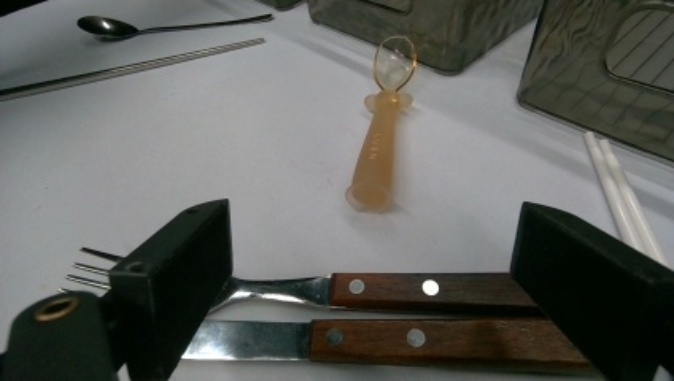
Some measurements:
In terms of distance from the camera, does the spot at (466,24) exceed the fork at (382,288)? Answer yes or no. yes
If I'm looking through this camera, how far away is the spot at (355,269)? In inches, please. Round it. about 6 in
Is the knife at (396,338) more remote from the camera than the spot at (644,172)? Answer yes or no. no
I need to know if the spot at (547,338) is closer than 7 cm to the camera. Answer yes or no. no
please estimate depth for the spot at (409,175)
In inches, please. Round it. about 7 in
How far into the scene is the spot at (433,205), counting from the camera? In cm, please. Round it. about 16 cm
